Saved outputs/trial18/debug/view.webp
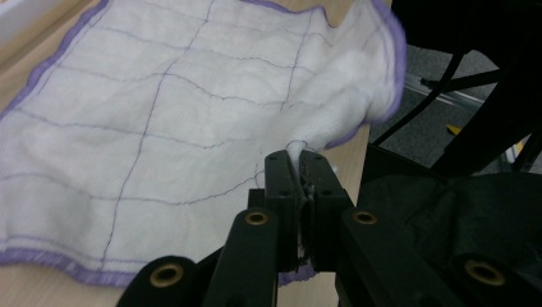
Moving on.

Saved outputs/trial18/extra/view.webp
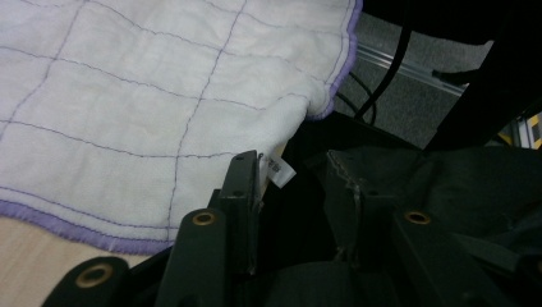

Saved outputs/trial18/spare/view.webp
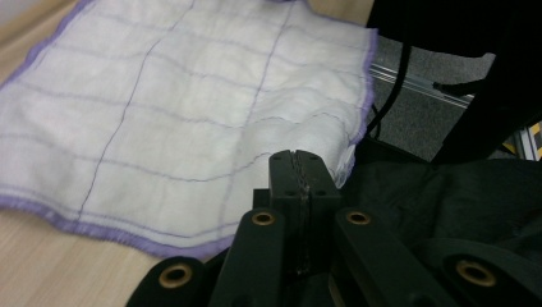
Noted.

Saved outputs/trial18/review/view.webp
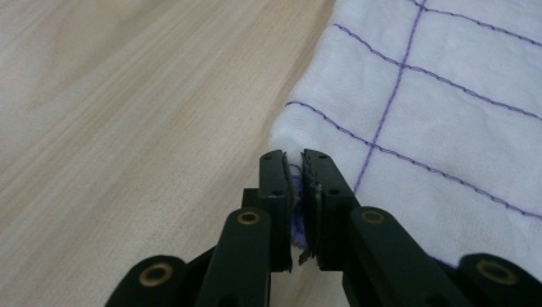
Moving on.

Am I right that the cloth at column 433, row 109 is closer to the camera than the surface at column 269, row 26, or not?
Yes
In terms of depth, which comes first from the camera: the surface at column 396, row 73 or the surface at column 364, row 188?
The surface at column 364, row 188
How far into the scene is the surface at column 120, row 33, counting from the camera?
5.2 inches
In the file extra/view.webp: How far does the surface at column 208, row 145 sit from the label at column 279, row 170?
1.6 inches
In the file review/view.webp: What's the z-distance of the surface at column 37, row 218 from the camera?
4.1 inches
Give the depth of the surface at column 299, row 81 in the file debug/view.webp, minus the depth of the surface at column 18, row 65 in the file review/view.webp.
3.9 inches
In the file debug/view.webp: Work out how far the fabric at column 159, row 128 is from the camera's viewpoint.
7.1 inches
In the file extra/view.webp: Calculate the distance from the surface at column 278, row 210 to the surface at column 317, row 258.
2.0 inches
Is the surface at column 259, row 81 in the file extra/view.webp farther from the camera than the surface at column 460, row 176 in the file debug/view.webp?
No
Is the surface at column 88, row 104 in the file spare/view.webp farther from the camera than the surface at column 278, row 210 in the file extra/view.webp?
No
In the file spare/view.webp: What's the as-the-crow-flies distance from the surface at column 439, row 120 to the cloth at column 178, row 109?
43.1 inches
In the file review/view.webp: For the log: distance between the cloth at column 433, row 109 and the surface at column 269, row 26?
3.3 inches
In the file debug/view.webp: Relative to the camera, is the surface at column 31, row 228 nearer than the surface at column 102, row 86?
Yes
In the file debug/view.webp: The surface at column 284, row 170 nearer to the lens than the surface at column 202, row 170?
Yes
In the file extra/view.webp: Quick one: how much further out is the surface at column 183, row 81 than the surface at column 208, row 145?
1.0 inches
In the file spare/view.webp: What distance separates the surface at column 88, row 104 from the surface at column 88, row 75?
1.1 inches
